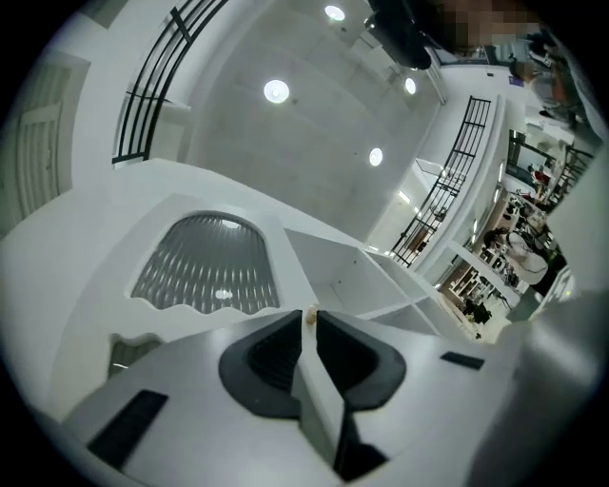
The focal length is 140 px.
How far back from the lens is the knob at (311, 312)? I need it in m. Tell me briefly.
Around 0.15 m.
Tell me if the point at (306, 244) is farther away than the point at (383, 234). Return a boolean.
False
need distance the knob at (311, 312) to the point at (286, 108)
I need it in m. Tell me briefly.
4.63 m
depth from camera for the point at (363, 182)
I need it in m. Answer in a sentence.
The point at (363, 182) sits about 4.72 m away.
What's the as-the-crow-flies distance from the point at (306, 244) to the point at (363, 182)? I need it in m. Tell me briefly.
Roughly 5.17 m.
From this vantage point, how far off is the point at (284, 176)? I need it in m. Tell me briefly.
4.15 m, roughly.
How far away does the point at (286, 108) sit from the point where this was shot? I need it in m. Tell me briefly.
2.99 m, roughly.
